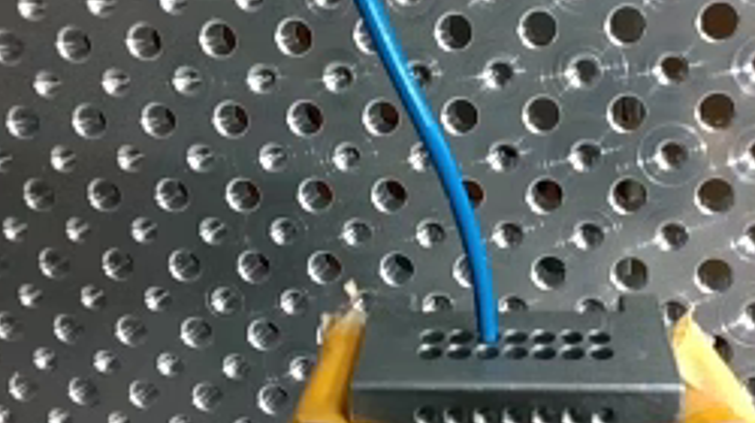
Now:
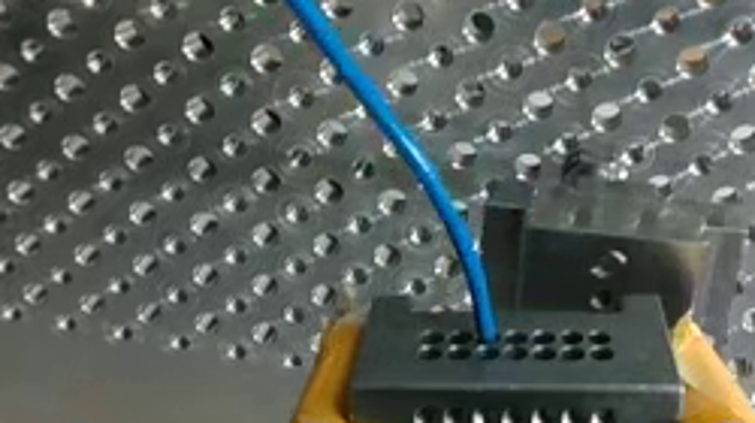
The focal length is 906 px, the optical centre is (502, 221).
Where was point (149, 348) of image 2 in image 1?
out of view
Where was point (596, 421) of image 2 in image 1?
moved
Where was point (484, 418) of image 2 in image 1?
moved
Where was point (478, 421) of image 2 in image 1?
moved
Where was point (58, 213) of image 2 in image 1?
out of view
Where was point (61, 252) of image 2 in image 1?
out of view
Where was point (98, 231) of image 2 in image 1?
out of view
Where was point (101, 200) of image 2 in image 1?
out of view
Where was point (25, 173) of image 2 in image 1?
out of view
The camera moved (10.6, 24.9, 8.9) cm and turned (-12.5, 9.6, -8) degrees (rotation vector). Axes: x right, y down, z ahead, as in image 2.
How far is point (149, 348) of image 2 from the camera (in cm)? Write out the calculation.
Match in image 1: out of view, so can't triangulate
Depth ≈ 32.4 cm
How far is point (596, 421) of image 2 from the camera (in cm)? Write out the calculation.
Match in image 1: it moved, so can't triangulate
Depth ≈ 10.9 cm
